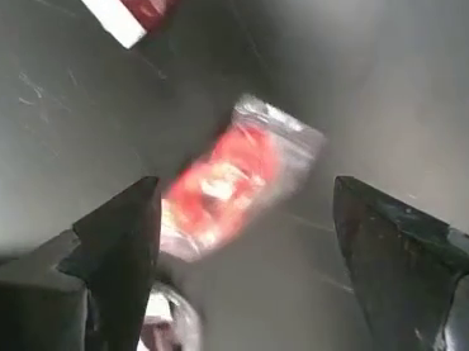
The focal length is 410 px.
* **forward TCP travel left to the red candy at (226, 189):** 2 centimeters.
